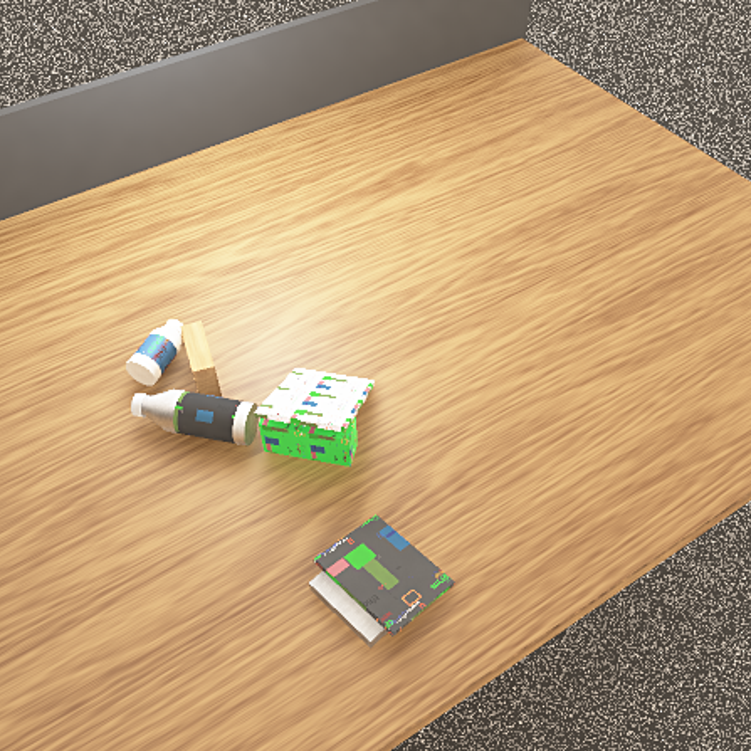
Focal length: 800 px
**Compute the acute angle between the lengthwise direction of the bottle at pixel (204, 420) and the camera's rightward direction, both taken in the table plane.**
13°

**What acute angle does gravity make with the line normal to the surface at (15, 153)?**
90°

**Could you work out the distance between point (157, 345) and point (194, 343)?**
2.4 inches

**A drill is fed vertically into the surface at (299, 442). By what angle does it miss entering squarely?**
90°

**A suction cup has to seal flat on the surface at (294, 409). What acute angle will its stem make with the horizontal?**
62°

